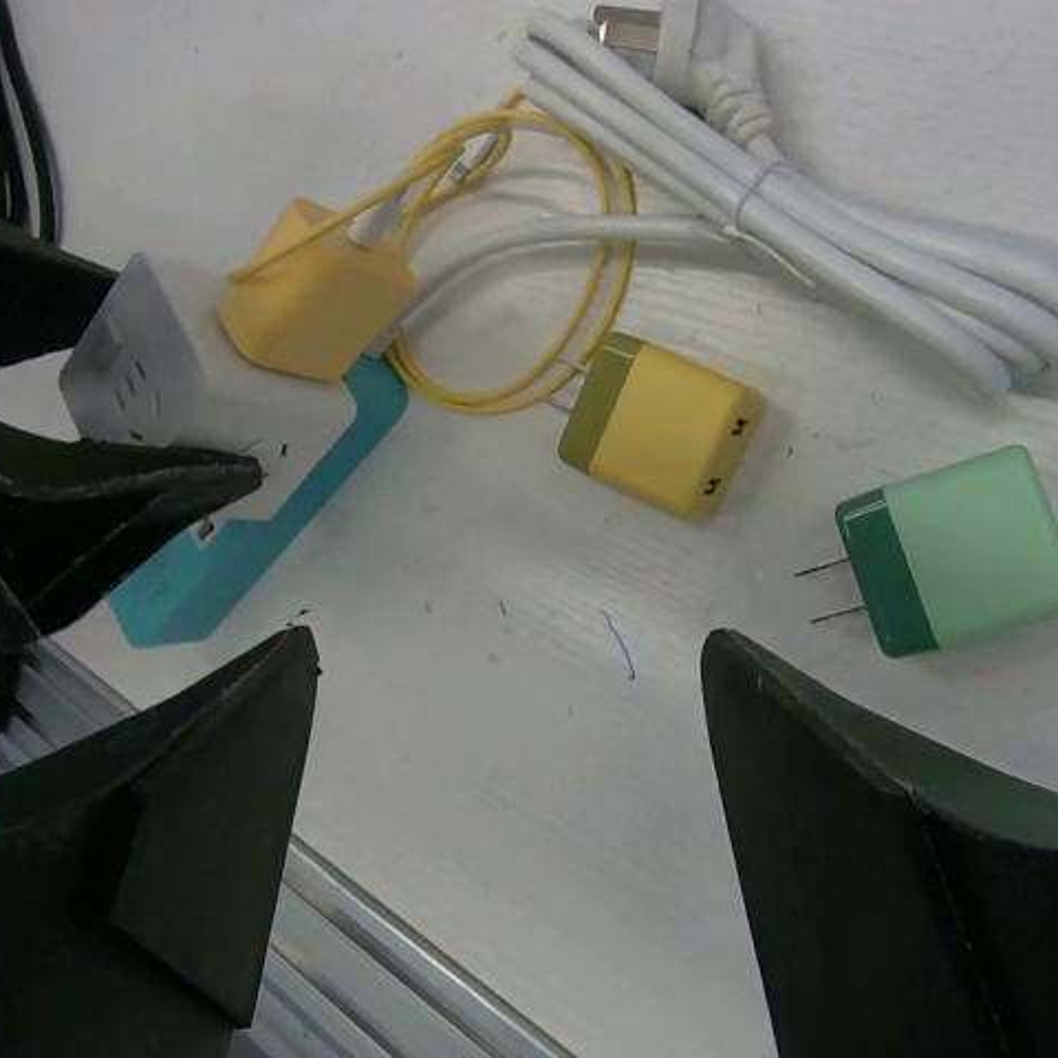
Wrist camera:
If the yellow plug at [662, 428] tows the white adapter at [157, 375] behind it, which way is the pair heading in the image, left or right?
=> right
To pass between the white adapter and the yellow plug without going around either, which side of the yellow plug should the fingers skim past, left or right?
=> left
